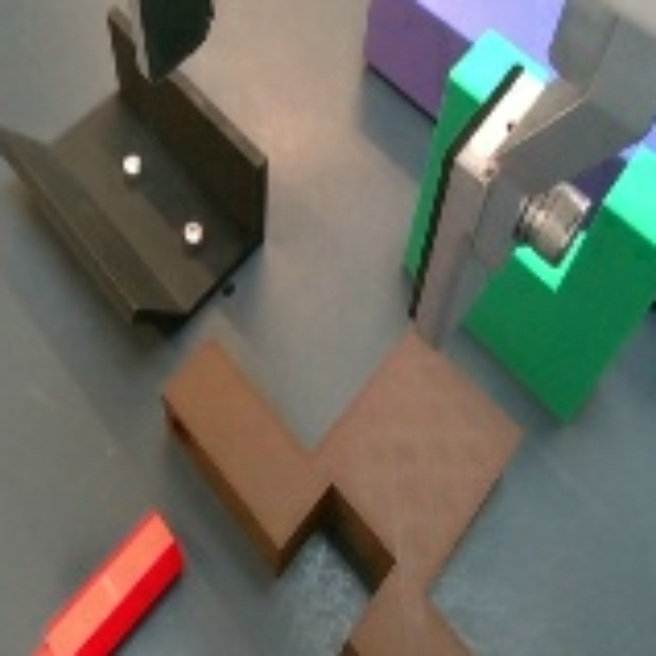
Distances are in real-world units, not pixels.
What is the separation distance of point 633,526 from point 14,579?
10.73 inches

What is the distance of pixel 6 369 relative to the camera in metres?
0.302

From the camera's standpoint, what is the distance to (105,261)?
29.1 cm

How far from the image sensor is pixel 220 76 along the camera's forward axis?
15.52 inches

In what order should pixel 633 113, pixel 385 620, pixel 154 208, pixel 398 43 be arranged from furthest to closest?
pixel 398 43
pixel 154 208
pixel 385 620
pixel 633 113

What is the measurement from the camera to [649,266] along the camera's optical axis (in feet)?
0.804

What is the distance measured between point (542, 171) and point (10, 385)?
27.2 centimetres

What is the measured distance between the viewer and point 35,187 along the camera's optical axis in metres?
0.302

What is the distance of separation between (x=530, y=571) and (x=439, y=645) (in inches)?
2.62

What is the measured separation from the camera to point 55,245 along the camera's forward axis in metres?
0.333

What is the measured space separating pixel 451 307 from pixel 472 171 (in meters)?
0.028

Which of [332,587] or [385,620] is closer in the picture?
[385,620]

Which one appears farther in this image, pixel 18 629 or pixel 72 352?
pixel 72 352

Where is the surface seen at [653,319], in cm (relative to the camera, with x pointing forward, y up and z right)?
(35.1, 0.4, 16.8)

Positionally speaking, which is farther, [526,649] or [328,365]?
[328,365]

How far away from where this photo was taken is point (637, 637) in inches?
11.23

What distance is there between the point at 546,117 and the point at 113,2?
15.17 inches

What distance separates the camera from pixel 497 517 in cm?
29.9

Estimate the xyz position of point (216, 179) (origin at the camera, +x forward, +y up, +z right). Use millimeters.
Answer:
(337, 60, -60)

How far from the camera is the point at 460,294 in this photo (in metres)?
0.131

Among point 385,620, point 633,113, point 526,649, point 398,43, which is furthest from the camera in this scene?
point 398,43

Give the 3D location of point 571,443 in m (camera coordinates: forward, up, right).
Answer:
(0.318, -0.040, 0.114)

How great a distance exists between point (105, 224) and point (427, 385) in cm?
17.5
